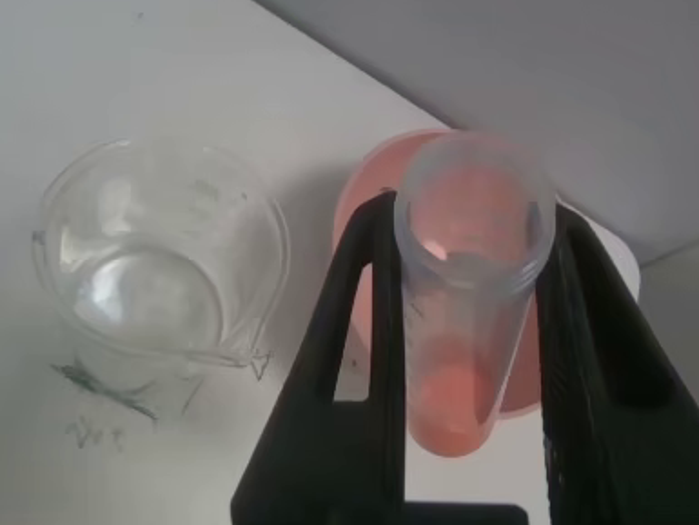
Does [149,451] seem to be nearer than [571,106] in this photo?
Yes

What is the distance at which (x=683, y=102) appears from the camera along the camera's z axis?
0.32m

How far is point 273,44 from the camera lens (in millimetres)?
377

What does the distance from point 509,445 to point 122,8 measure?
33.7 cm

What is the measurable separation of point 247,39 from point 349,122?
0.08m

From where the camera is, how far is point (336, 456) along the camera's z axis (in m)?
0.07

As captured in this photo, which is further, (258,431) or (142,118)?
(142,118)

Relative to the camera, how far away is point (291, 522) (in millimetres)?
69

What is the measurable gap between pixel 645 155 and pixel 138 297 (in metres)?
0.31

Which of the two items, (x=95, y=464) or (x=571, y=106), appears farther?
(x=571, y=106)

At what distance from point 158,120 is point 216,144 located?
0.03m

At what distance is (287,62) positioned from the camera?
37.6 cm

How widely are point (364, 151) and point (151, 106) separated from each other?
0.409 feet

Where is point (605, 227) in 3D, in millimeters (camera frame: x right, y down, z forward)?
(197, -26, 432)

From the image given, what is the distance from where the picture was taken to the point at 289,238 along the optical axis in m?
0.33

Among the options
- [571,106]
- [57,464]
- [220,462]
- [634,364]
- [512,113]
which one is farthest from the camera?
[512,113]

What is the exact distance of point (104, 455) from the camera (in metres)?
0.27

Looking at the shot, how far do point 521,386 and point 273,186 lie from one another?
17.5 cm

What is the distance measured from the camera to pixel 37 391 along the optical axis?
0.27m

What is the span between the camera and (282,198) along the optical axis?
1.123 ft

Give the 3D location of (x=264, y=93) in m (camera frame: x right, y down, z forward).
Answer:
(-0.050, -0.102, 0.362)

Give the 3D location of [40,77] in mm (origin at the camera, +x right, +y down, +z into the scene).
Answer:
(-156, -95, 317)

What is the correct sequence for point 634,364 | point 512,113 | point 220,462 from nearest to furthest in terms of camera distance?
point 634,364 → point 220,462 → point 512,113
